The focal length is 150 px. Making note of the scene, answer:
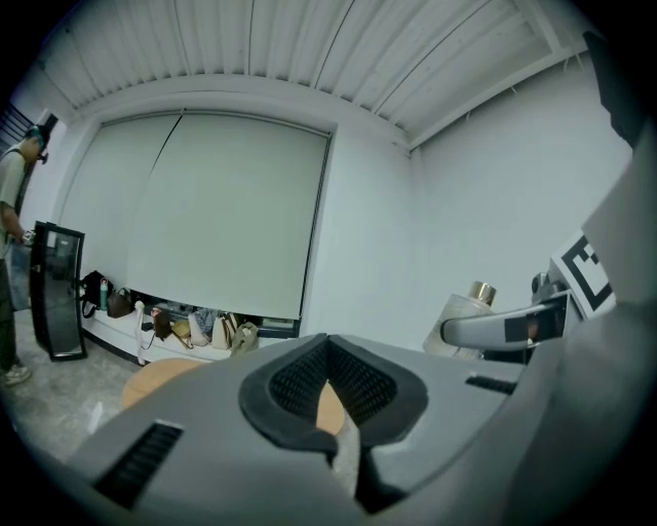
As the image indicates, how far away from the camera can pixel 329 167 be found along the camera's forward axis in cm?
137.4

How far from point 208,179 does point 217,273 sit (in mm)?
872

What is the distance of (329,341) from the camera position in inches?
3.89

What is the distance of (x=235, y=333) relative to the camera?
3.384 ft

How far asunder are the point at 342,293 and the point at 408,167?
1793 millimetres

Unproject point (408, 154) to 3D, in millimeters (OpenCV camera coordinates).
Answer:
(1095, -1456, 1753)

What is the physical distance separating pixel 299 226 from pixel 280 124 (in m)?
1.243

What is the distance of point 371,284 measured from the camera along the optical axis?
137.6cm

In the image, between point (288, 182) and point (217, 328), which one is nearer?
point (217, 328)

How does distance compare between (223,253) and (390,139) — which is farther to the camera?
(390,139)

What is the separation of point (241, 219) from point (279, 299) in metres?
0.775

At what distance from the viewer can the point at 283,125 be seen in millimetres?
1387

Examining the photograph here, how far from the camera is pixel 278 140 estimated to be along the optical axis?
1361 mm

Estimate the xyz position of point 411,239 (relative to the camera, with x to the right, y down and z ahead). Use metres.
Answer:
(0.920, -0.228, 1.599)

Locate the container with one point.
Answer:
(468, 310)

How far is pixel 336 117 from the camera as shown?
4.483ft

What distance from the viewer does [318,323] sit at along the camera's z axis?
1.188 meters

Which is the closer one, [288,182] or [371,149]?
[288,182]
